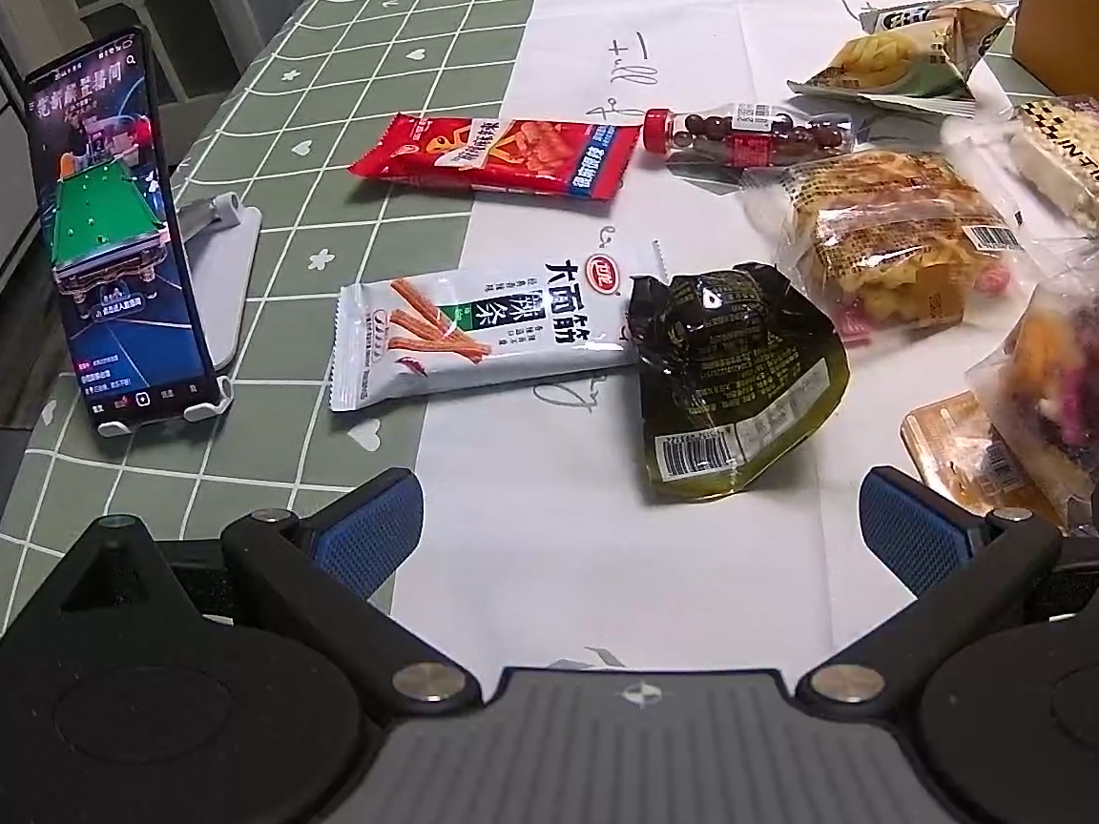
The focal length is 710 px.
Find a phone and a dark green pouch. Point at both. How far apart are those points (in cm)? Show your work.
Phone: at (118, 233), depth ≈ 23.1 cm
Dark green pouch: at (729, 381), depth ≈ 24.3 cm
Offset across the image ≈ 24.8 cm
Depth offset = 24.3 - 23.1 = 1.2 cm
Distance = √(offset across the image² + depth offset²) = √(24.8² + 1.2²) = 24.8 cm
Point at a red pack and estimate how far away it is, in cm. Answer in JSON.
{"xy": [495, 156], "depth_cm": 34.0}
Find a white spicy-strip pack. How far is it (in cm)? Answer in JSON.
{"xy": [486, 333], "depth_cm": 26.9}
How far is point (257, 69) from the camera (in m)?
0.459
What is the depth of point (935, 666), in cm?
6.2
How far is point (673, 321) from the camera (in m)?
0.246
